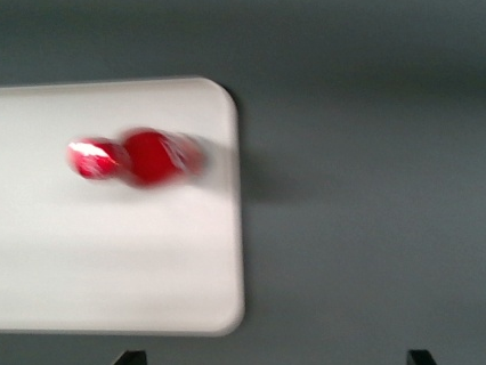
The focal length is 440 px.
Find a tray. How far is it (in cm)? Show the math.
Location: (67, 265)
Edges: (87, 83), (87, 333)
Span in the image = 333 − 83 = 250 px
Physical span ≈ 27.3 cm
Distance from the camera = focal length × physical span / span in the image = 440 × 27.3 / 250 = 48.0 cm
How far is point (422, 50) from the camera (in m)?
0.44
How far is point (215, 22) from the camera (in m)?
0.45
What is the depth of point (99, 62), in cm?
45.9
